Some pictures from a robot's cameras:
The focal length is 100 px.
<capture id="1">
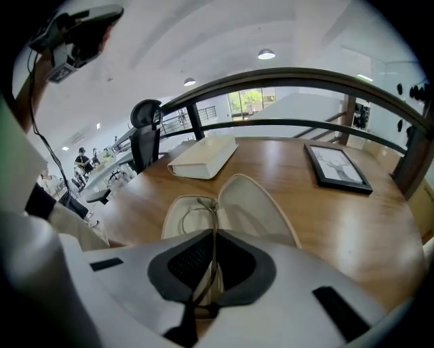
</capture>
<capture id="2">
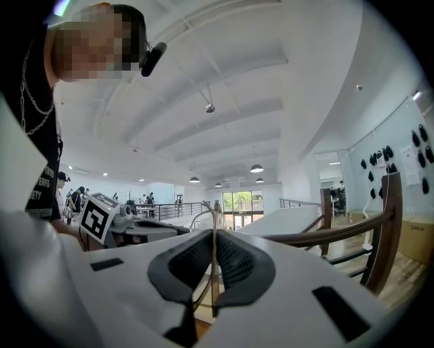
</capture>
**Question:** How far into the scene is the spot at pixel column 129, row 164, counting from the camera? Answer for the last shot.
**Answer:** About 450.0 centimetres.

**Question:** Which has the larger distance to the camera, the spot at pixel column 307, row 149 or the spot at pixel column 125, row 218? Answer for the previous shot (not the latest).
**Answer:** The spot at pixel column 307, row 149.

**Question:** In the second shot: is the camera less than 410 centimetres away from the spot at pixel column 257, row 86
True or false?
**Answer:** True.

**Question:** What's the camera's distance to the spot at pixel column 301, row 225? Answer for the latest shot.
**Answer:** About 142.6 centimetres.

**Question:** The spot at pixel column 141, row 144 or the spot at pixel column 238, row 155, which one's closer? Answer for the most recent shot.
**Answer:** The spot at pixel column 141, row 144.

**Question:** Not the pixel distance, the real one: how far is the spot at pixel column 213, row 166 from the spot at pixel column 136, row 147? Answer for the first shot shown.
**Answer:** About 45.0 centimetres.

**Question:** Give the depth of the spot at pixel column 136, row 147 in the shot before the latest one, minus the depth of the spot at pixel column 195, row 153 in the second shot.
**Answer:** -460.1 centimetres.

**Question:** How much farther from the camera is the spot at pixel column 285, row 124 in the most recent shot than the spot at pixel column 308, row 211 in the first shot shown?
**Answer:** 247.7 centimetres.

